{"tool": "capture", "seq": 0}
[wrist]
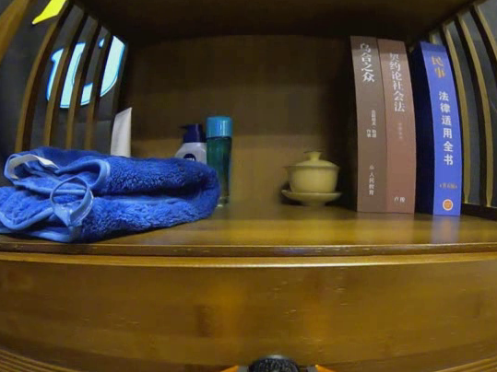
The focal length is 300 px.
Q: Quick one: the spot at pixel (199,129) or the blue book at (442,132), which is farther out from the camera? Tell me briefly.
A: the spot at pixel (199,129)
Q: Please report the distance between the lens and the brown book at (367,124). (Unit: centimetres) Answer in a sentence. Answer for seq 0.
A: It's roughly 32.2 centimetres from the lens.
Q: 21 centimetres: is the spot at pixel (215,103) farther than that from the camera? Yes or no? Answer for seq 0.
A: Yes.
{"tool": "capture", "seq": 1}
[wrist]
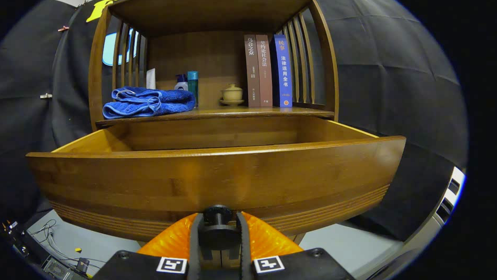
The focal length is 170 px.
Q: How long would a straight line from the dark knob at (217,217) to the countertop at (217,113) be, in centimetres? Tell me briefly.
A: roughly 22.7 centimetres
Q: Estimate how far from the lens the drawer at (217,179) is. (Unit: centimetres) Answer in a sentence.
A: It's about 13.2 centimetres away.
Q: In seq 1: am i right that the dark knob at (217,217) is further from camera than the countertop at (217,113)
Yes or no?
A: No.
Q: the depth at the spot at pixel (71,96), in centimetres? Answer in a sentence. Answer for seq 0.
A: Its depth is about 34.5 centimetres.
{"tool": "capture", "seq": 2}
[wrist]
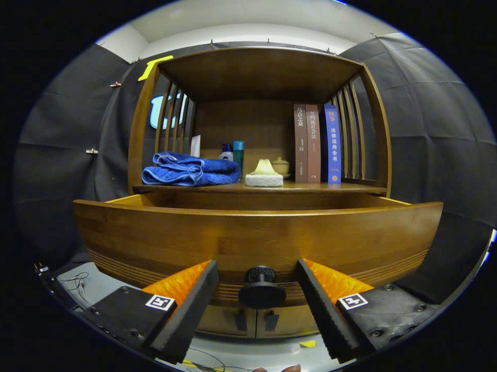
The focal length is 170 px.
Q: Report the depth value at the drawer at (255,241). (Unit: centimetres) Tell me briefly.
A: Roughly 13.7 centimetres.
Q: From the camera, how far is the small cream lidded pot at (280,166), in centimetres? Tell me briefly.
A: Roughly 51.5 centimetres.
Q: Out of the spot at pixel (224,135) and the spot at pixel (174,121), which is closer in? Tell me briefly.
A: Should be the spot at pixel (174,121).
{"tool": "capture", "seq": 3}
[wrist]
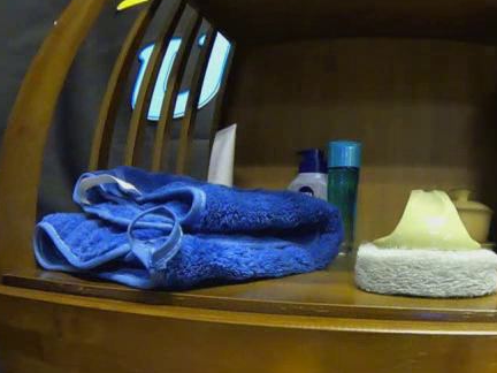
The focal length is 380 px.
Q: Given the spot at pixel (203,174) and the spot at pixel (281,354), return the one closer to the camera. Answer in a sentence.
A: The spot at pixel (281,354) is in front.
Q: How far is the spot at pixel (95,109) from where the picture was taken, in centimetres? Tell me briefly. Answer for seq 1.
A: Looks like 24.7 centimetres.
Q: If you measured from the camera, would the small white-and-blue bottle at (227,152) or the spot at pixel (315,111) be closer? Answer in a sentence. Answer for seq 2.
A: I'd say the spot at pixel (315,111).
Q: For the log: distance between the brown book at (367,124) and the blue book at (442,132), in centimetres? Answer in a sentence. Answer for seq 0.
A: They're about 9.1 centimetres apart.
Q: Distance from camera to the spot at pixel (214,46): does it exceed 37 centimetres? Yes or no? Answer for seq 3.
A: Yes.
